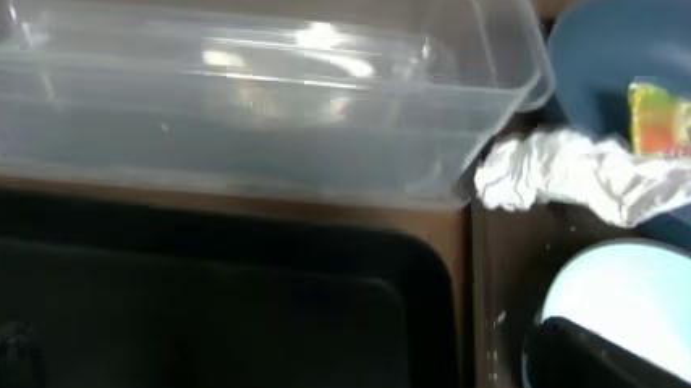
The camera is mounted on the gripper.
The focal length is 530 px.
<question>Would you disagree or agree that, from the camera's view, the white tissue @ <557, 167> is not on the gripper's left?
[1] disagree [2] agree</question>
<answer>[2]</answer>
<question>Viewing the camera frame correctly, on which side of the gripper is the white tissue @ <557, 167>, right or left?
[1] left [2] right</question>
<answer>[2]</answer>
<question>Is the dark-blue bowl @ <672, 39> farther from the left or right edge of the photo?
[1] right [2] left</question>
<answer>[2]</answer>
